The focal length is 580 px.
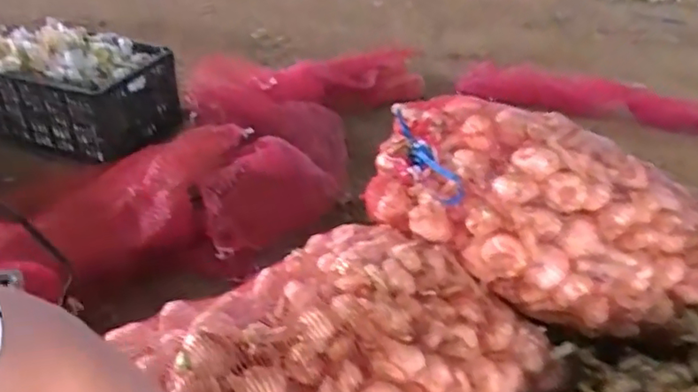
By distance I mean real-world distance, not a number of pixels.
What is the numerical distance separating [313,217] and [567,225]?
1.939 feet

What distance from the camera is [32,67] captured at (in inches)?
47.51

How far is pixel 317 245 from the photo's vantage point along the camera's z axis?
2.831ft

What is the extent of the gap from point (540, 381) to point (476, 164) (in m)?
0.310

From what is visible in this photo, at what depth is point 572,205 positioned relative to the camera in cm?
77.8

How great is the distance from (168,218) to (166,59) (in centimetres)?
45.7

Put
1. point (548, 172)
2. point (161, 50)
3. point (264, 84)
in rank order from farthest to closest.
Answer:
point (264, 84)
point (161, 50)
point (548, 172)

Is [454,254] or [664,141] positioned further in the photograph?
[664,141]

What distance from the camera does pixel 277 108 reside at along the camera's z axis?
1.493m

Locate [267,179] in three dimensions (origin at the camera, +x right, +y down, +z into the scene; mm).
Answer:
(-163, -34, 1145)

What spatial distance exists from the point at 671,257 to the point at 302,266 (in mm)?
504

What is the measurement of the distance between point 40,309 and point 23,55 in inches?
43.47

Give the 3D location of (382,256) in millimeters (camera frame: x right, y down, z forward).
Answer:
(42, 76, 737)

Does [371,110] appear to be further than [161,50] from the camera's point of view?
Yes

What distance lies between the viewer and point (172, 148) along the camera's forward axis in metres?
1.116

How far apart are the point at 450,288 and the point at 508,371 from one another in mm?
117

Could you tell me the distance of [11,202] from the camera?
1159mm

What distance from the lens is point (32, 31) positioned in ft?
4.207

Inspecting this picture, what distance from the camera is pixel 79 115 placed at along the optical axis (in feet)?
3.950

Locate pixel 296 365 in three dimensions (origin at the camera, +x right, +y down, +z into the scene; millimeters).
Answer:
(-54, 174, 600)

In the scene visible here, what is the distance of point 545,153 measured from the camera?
0.770 m

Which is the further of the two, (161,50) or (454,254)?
(161,50)

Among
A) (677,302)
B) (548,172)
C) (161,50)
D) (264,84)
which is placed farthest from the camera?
(264,84)
